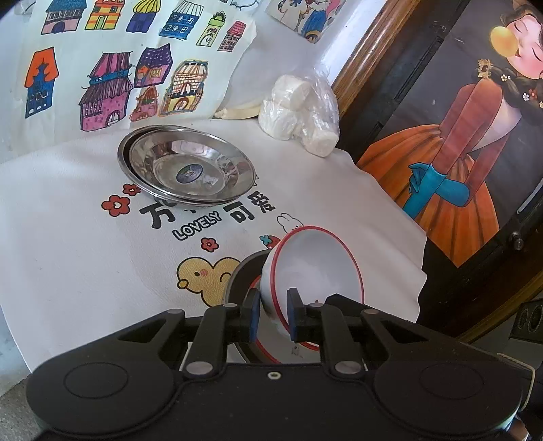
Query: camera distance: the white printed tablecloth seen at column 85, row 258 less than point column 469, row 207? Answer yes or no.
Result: yes
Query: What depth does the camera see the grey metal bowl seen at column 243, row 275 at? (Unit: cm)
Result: 18.0
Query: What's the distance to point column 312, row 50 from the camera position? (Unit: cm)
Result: 53.5
